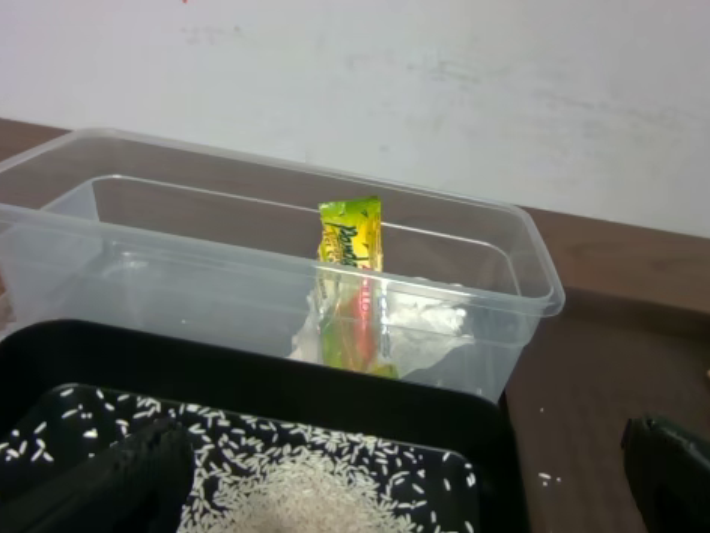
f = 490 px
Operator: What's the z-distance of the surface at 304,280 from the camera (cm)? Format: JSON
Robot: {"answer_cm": 25.3}
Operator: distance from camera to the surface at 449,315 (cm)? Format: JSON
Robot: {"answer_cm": 25.1}
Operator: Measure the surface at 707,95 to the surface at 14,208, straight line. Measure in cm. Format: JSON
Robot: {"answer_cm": 65.6}
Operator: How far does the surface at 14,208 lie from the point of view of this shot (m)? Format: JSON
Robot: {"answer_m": 0.248}
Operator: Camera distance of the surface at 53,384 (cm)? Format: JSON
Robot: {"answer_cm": 28.5}
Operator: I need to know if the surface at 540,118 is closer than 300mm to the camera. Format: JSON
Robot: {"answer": false}
